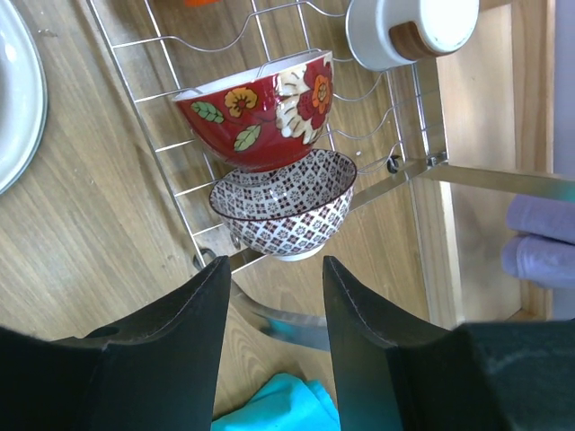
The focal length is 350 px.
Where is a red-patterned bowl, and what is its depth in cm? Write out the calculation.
Position in the image: (262, 123)
Endpoints: (202, 139), (333, 95)
Span in the image = √((333 - 202)² + (139 - 95)²) = 138 px
Physical span ≈ 9.1 cm
Distance = focal length × physical span / span in the image = 350 × 9.1 / 138 = 23.1 cm
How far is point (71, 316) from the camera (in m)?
0.314
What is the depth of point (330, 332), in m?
0.121
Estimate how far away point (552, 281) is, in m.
0.388
